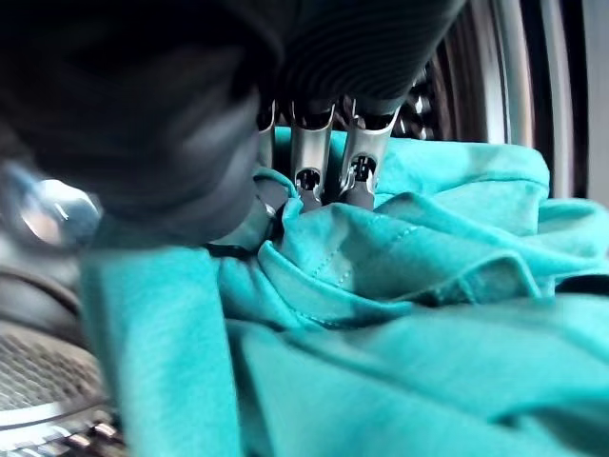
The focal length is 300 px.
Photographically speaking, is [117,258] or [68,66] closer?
[68,66]

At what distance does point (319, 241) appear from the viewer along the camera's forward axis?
0.086 meters

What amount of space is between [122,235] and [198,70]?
1.88 inches

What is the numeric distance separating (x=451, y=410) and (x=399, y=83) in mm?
80

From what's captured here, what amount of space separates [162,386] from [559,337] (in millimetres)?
97

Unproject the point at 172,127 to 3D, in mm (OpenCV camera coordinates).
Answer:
(-20, -20, 52)

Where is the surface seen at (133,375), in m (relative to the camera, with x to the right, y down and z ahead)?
(-0.038, 0.032, 0.072)

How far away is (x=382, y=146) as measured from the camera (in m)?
0.090

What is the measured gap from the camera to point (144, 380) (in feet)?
0.237

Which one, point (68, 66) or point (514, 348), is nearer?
point (68, 66)

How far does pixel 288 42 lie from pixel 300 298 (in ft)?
0.190

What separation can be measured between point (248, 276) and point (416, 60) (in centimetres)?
6.5

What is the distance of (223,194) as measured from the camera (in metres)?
0.071

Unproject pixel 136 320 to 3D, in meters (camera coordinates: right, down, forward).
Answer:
(-0.038, 0.019, 0.074)

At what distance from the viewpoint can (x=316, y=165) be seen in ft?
0.318

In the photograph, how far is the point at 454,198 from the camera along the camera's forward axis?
10.2 centimetres

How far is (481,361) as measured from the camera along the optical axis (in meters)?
0.074

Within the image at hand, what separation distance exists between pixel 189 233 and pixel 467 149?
10.0 cm

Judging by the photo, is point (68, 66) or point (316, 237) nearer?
point (68, 66)

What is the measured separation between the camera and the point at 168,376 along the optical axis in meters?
0.072

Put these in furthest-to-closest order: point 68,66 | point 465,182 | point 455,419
1. point 465,182
2. point 455,419
3. point 68,66

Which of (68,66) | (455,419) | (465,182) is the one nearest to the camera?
(68,66)

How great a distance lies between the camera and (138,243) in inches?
3.07
